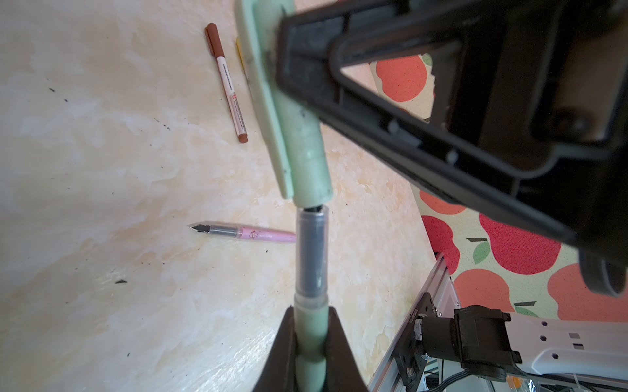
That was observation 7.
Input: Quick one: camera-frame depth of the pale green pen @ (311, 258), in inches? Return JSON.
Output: {"answer_in": 2.6}
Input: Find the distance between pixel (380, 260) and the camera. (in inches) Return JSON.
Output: {"answer_in": 16.0}
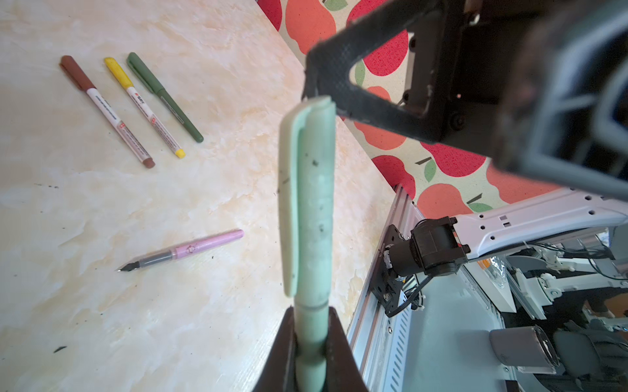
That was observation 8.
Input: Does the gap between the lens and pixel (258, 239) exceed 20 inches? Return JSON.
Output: {"answer": false}
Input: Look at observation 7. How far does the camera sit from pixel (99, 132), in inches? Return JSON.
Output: {"answer_in": 6.7}
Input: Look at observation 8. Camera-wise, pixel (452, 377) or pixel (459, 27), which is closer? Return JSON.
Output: {"answer": "pixel (459, 27)"}
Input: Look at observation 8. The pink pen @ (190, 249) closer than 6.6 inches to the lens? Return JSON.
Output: {"answer": false}
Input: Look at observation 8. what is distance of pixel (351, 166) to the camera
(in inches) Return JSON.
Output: {"answer_in": 22.0}
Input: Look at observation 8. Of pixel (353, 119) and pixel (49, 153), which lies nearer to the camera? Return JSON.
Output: {"answer": "pixel (353, 119)"}
